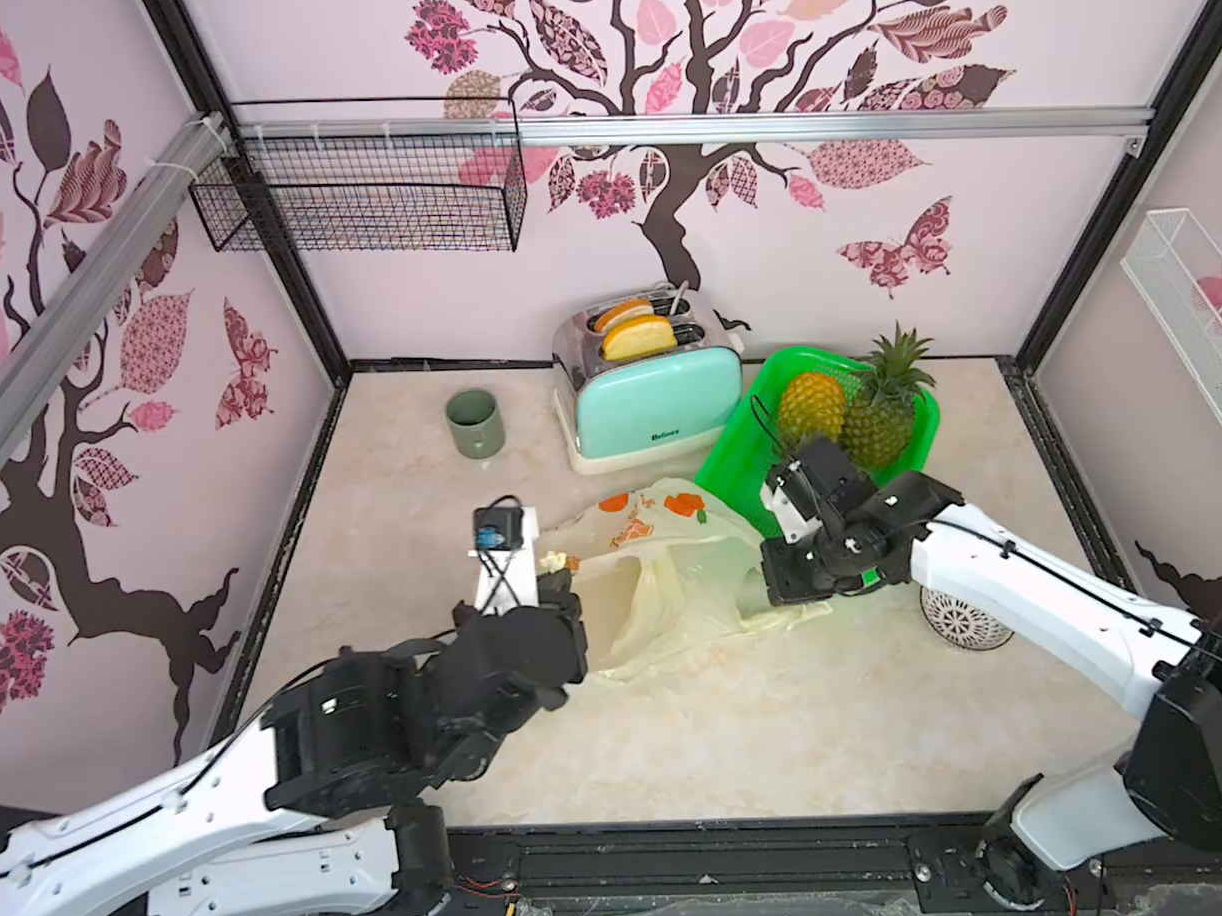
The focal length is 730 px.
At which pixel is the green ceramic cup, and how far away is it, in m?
(473, 416), 1.080 m
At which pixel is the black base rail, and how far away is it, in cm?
(633, 878), 76.3 cm
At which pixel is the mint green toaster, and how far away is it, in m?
(655, 411), 0.986 m
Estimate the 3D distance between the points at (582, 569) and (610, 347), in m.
0.335
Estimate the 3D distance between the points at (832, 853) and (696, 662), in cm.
25.2
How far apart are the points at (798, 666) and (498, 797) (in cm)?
38.4
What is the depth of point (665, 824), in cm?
80.5
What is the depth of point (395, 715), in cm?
43.2
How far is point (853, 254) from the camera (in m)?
1.131
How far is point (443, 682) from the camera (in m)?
0.445
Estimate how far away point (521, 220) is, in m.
0.944
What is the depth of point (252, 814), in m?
0.405
